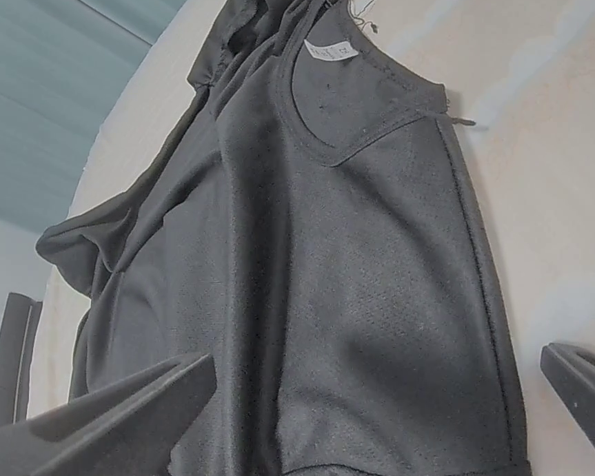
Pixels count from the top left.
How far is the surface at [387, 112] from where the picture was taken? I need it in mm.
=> The depth is 153 mm.
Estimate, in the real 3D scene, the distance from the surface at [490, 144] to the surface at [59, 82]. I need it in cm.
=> They're about 205.8 cm apart.
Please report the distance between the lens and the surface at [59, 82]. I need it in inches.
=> Roughly 61.4 in.
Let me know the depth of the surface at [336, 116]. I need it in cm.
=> I'd say 18.6 cm.
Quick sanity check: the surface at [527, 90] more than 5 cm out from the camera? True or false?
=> True
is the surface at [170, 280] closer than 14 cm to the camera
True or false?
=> False
